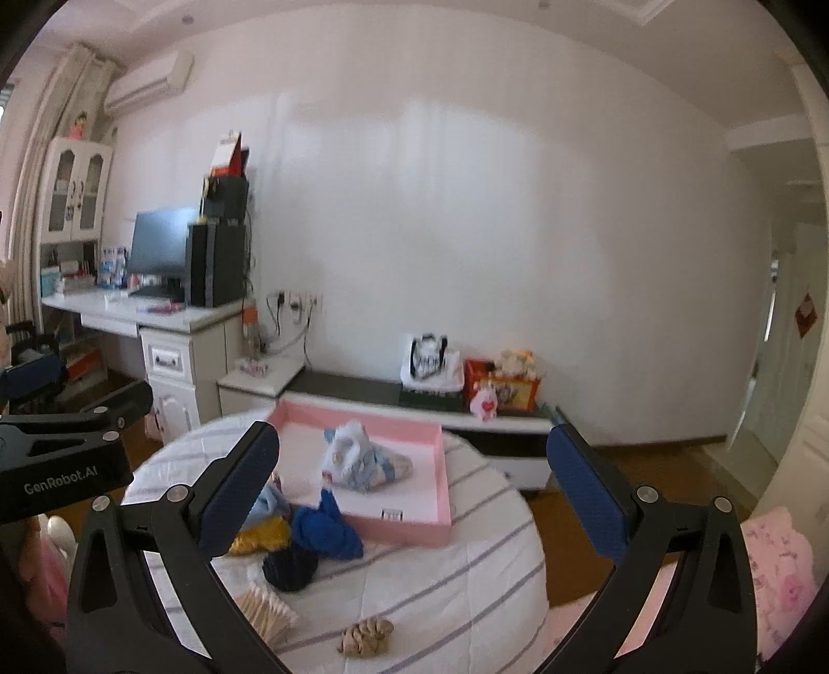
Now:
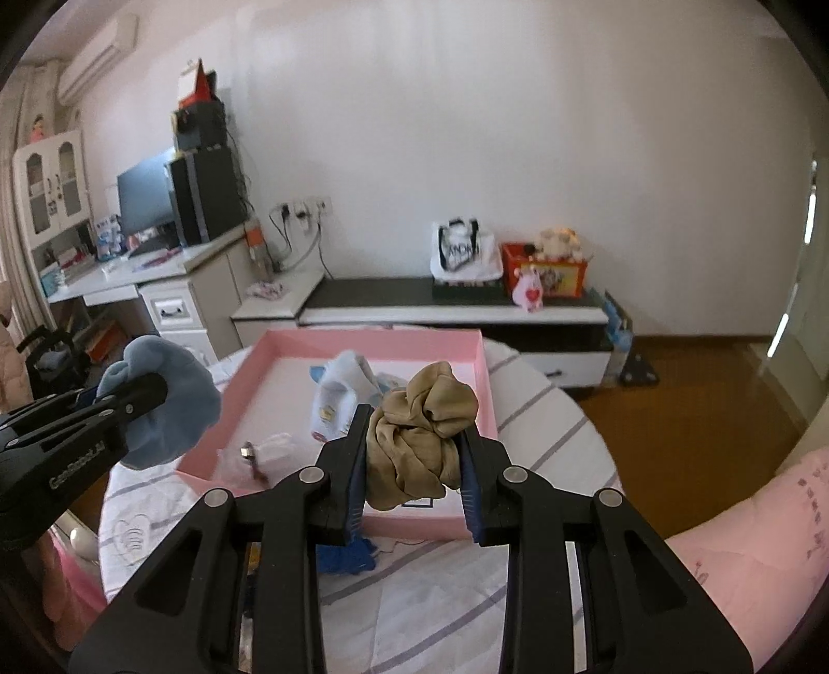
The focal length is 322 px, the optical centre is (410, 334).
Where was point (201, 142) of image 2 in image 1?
[223, 214]
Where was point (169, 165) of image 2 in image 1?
[192, 226]
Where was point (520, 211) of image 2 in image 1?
[486, 332]
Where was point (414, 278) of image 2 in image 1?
[385, 381]
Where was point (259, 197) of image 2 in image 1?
[260, 279]
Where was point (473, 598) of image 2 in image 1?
[428, 581]
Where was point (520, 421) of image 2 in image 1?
[462, 484]
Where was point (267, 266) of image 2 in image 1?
[255, 345]
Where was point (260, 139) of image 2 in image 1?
[273, 227]
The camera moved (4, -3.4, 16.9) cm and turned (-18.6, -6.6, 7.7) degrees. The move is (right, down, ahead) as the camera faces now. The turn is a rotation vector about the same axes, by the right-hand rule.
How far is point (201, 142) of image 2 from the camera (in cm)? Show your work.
Same point in image 1: (223, 214)
Lens distortion: too large to triangulate
Depth by eye ≈ 92.6 cm
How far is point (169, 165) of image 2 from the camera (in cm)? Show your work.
Same point in image 1: (192, 226)
Lens distortion: too large to triangulate
Depth by eye ≈ 87.8 cm
